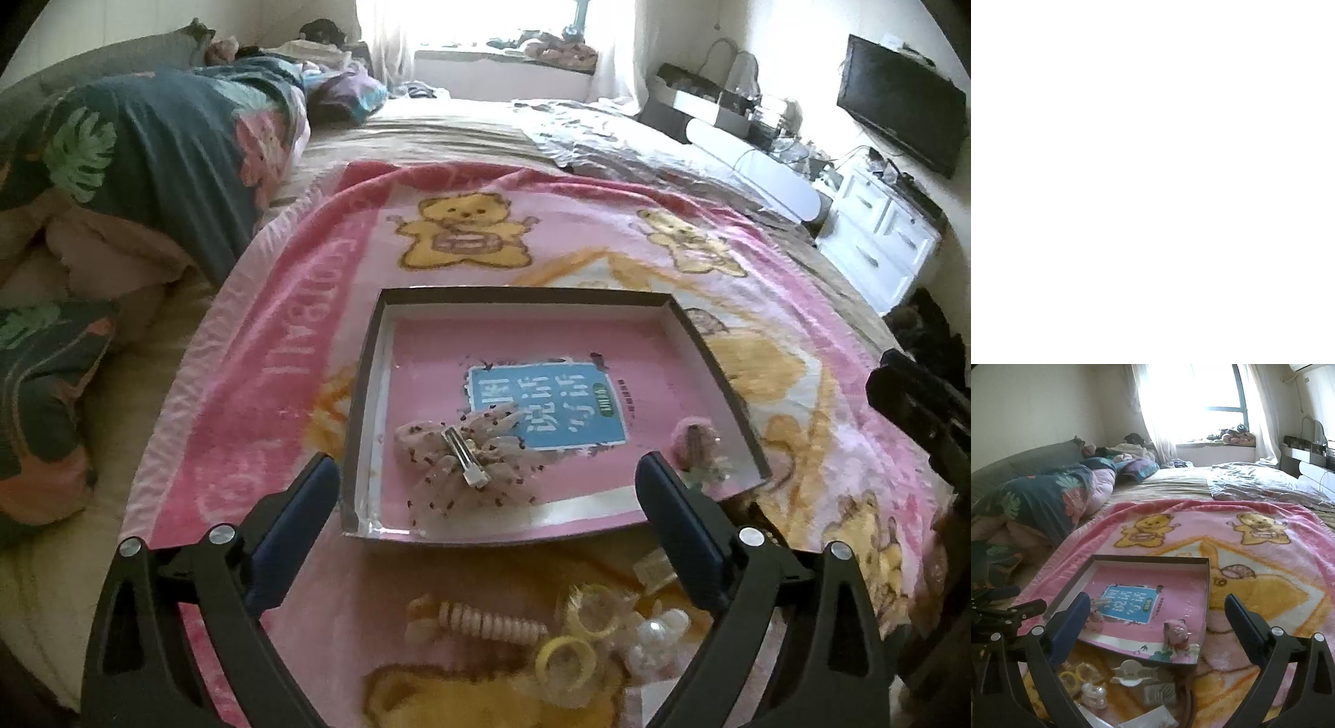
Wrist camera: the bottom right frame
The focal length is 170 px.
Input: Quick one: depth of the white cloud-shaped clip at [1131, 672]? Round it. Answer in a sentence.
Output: The range from the camera to the white cloud-shaped clip at [1131, 672] is 18 centimeters.
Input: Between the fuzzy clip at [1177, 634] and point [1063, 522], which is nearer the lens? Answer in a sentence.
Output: Depth-wise, of point [1063, 522] and the fuzzy clip at [1177, 634], the nearer is the fuzzy clip at [1177, 634].
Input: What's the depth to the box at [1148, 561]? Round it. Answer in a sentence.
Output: The box at [1148, 561] has a depth from the camera of 40 centimeters.
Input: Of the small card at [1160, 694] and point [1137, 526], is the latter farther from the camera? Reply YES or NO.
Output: YES
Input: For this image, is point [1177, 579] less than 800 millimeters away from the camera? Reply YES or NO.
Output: YES
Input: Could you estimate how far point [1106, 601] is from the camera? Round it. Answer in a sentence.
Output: The camera is separated from point [1106, 601] by 33 centimeters.
